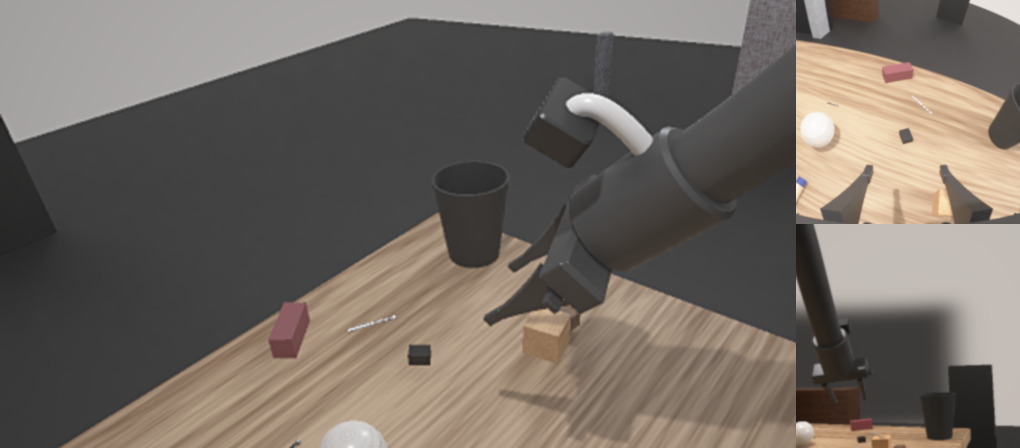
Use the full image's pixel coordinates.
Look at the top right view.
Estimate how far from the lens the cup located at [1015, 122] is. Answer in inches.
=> 9.0 inches
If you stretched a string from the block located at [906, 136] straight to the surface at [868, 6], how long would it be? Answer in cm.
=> 240.7 centimetres
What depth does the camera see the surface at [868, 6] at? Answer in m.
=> 2.062 metres
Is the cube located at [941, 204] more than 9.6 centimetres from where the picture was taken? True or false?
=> True
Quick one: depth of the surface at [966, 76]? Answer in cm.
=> 177.7 centimetres
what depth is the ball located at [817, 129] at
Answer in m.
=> 0.224 metres
